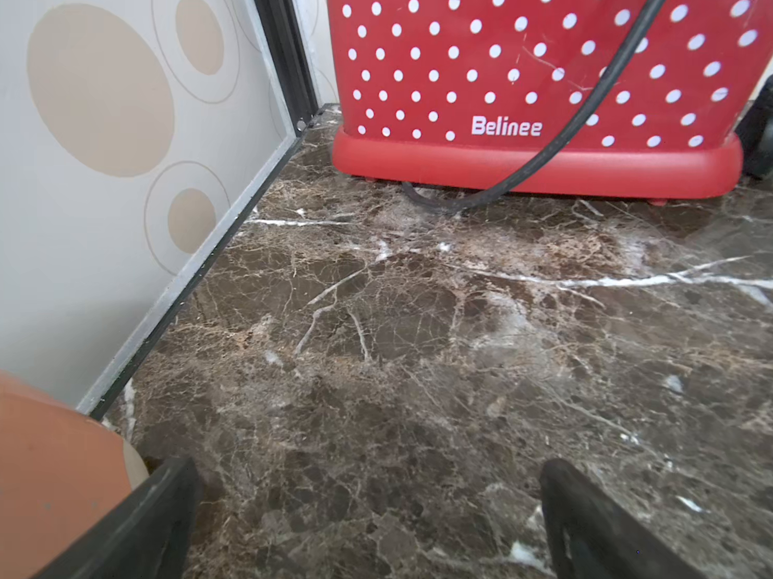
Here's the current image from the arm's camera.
To aim the arm at the red white-dotted toaster at (519,74), jog it 9.1 cm right and 9.5 cm up.
The gripper's remaining advance to be level with the red white-dotted toaster at (519,74) is 17.3 cm.
